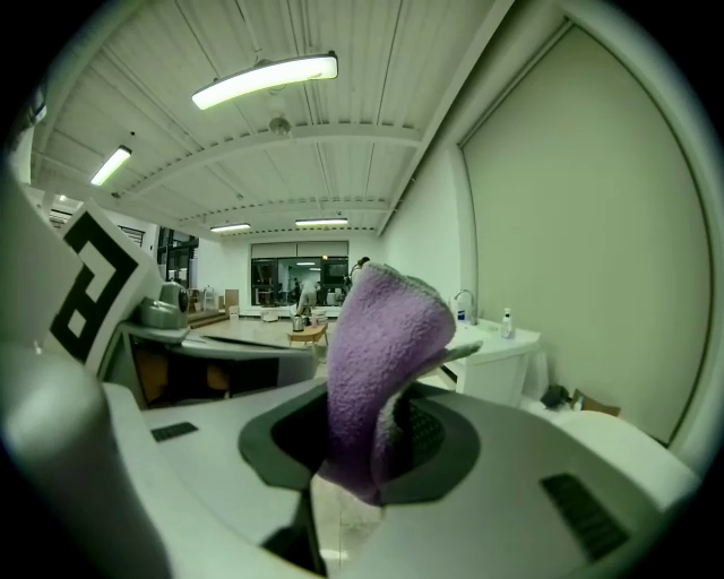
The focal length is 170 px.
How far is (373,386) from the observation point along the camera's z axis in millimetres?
69

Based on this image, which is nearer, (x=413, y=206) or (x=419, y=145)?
(x=419, y=145)

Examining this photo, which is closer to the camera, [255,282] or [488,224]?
[488,224]

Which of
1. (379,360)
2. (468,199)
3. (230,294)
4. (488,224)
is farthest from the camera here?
(230,294)

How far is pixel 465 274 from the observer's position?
1.364m

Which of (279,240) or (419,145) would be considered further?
(279,240)

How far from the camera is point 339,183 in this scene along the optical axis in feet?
8.995

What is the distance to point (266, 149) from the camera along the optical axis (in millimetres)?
1699

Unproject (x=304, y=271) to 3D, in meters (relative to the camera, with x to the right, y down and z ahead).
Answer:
(-1.677, -0.613, 4.829)

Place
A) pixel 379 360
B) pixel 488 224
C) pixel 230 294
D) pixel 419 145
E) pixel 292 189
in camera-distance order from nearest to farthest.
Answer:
pixel 379 360 < pixel 488 224 < pixel 419 145 < pixel 292 189 < pixel 230 294

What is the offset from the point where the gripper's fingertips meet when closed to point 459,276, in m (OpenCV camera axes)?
(0.861, -0.197, 1.270)

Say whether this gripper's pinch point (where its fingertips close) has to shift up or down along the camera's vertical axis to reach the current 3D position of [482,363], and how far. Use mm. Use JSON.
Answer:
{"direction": "down", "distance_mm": 243}

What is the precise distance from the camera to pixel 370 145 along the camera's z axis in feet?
5.984

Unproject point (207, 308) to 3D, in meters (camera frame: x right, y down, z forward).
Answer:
(-5.130, 0.504, 4.522)

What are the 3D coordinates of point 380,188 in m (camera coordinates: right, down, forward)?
(0.345, -1.974, 2.916)

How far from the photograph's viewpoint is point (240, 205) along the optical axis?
3.097m

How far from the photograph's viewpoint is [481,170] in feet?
3.722

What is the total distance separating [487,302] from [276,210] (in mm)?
4010

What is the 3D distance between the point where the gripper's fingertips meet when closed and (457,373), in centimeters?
77.3

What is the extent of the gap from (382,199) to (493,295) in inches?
118.79

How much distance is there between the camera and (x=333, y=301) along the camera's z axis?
16.306 feet

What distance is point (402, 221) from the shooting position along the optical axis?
10.088ft

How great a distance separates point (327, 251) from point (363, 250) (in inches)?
41.16

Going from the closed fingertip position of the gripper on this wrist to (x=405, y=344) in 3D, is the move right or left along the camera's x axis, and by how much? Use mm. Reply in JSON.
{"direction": "right", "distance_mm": 27}

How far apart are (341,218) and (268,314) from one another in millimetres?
3472

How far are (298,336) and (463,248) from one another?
82.42 inches

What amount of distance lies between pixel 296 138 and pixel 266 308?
456.2 centimetres
